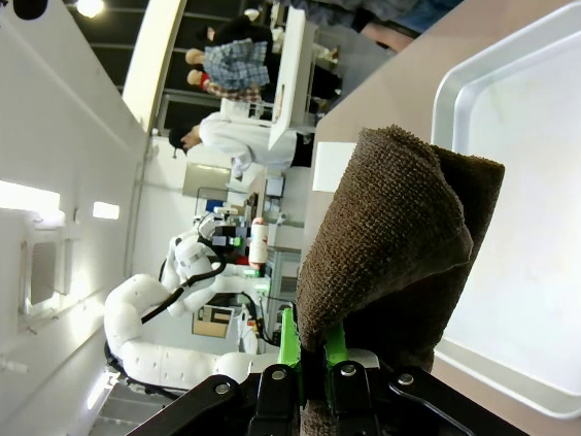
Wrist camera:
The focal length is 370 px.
* **the thick dark brown terry cloth at x=397, y=242 depth from viewpoint:** 0.11 metres.
* **camera depth of point x=538, y=223:** 0.30 metres.
* **farther target (point x=86, y=276, point x=59, y=344):** Point x=86, y=276.
* **camera range to point x=169, y=54:** 5.46 metres.
